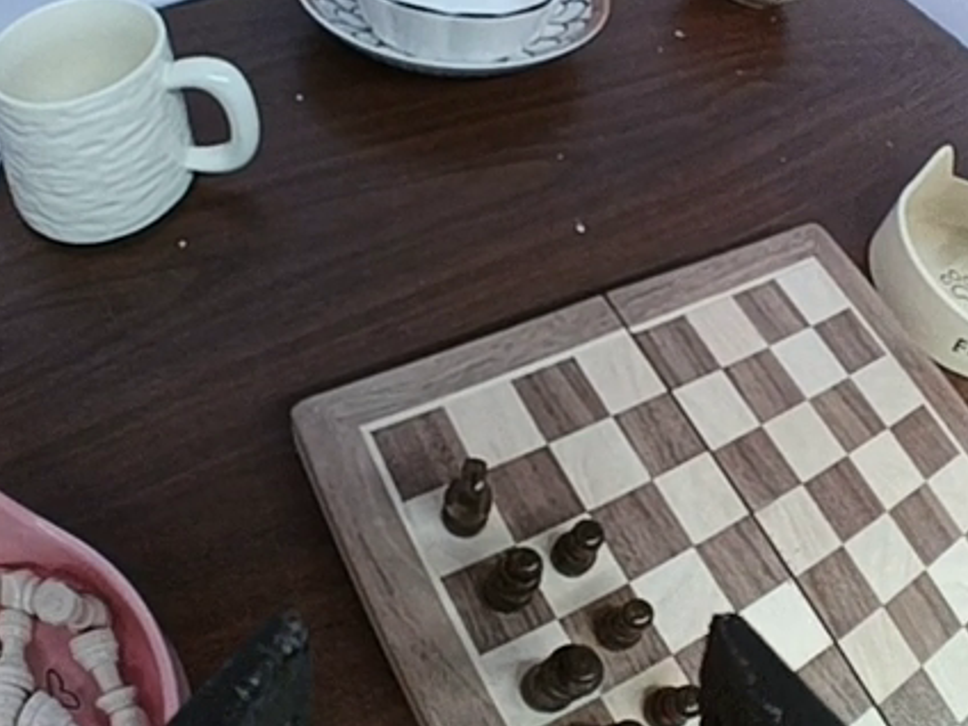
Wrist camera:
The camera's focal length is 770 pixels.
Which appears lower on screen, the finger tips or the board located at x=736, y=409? The finger tips.
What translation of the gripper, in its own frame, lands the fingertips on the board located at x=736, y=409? 0.096 meters right / 0.099 meters down / 0.191 meters forward.
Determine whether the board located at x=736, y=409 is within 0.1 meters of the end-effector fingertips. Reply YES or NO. NO.
